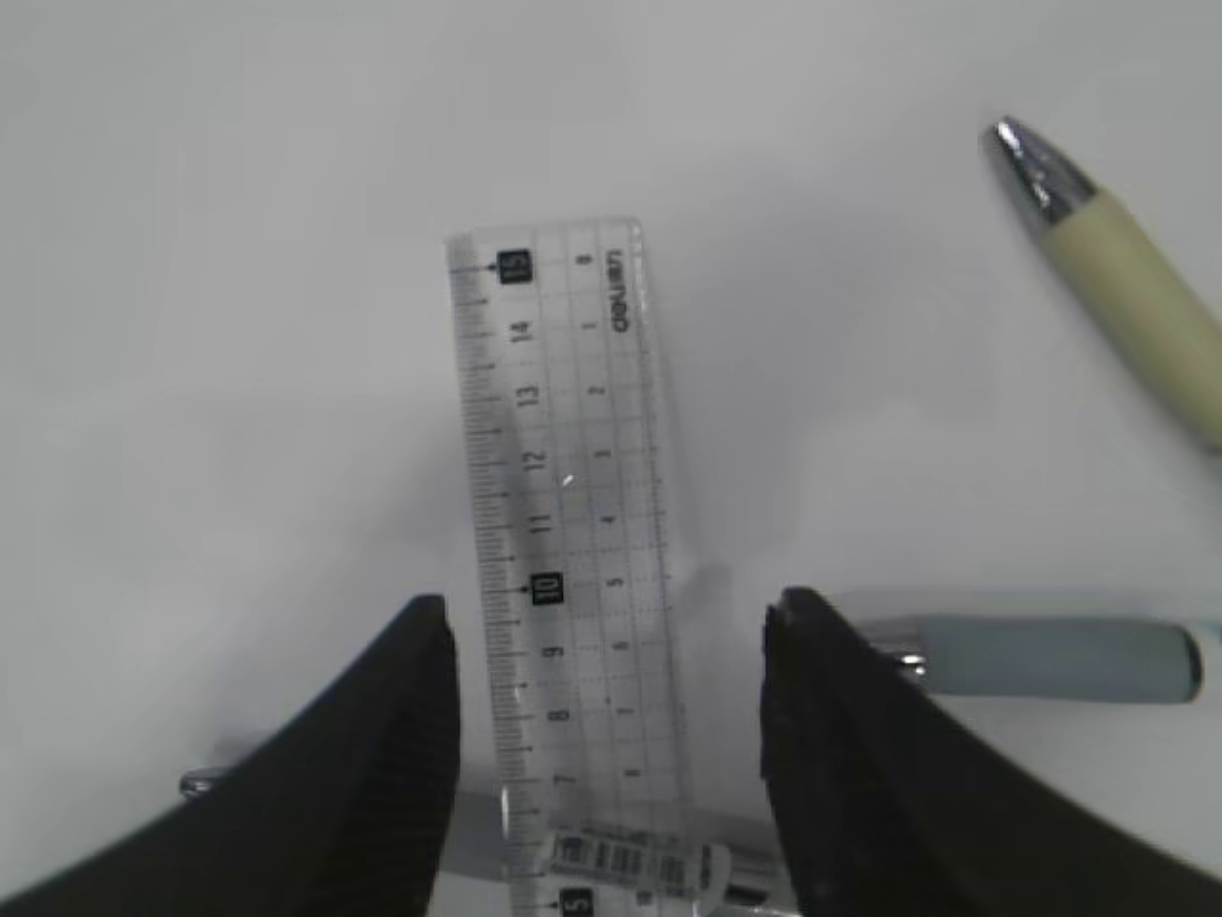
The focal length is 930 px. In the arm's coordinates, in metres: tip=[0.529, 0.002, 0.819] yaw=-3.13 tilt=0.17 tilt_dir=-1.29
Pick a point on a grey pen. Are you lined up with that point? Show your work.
Grey pen: pixel (1041, 656)
Going straight down, the gripper lands at: (610, 541)
Offset right in the picture ≈ 0.064 m
Offset up in the picture ≈ -0.014 m
Picture right, in the arm's axes = (cos(yaw), sin(yaw)) = (cos(-3.13), sin(-3.13)) = (-1.000, -0.012)
Picture up, in the arm's axes = (-sin(yaw), cos(yaw)) = (0.012, -1.000)
Move = offset right · picture right + offset up · picture up = 0.064 · (-1.000, -0.012) + (-0.014) · (0.012, -1.000) = (-0.064, 0.013) m
Target = tip + move = (0.529, 0.002) + (-0.064, 0.013) = (0.465, 0.015) m
Distance to move = √((-0.064)² + 0.013²) = 0.065 m
Lined up (within 0.02 m)? 0.065 ≥ 0.02, so no
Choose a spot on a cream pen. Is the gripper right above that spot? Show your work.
Cream pen: pixel (1127, 287)
Going straight down, the gripper lands at: (610, 541)
Offset right in the picture ≈ 0.071 m
Offset up in the picture ≈ 0.040 m
Picture right, in the arm's axes = (cos(yaw), sin(yaw)) = (cos(-3.13), sin(-3.13)) = (-1.000, -0.012)
Picture up, in the arm's axes = (-sin(yaw), cos(yaw)) = (0.012, -1.000)
Move = offset right · picture right + offset up · picture up = 0.071 · (-1.000, -0.012) + 0.040 · (0.012, -1.000) = (-0.071, -0.041) m
Target = tip + move = (0.529, 0.002) + (-0.071, -0.041) = (0.458, -0.039) m
Distance to move = √((-0.071)² + (-0.041)²) = 0.082 m
Lined up (within 0.02 m)? 0.082 ≥ 0.02, so no
